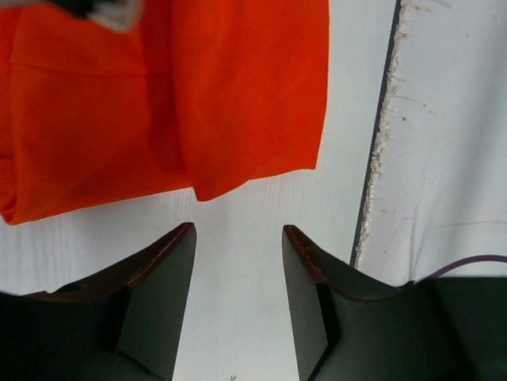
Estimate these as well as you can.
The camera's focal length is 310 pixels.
The orange cloth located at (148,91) sits 0.11 meters from the gripper's fingertips.
